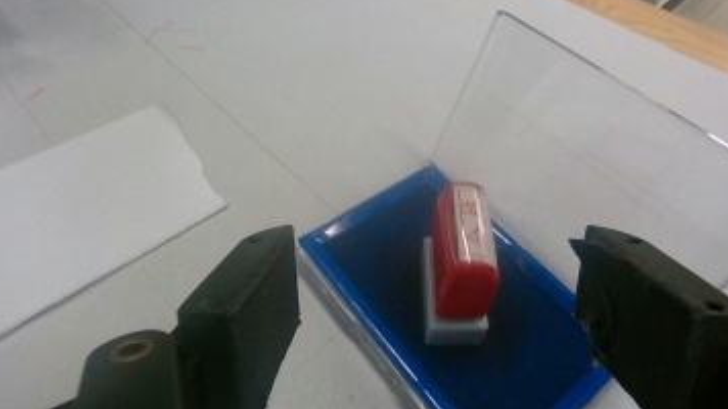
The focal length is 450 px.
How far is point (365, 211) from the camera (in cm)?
22.1
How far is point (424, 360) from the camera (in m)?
0.18
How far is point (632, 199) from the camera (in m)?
0.20
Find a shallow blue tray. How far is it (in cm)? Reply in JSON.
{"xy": [506, 389], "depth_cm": 17.5}
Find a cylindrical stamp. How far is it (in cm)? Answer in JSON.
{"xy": [463, 244], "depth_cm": 15.1}
